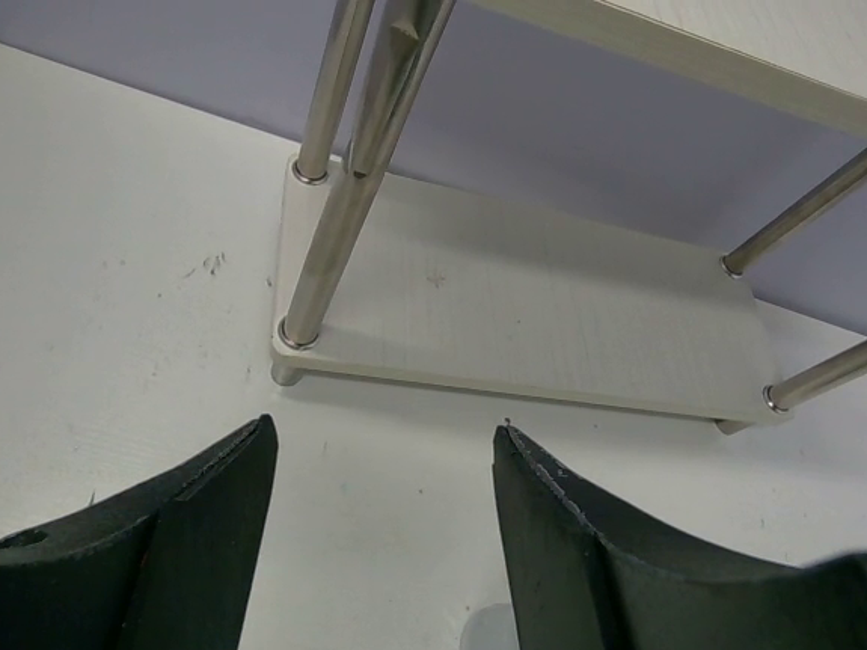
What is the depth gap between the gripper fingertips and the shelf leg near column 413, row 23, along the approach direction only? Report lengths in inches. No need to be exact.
approx. 6 inches

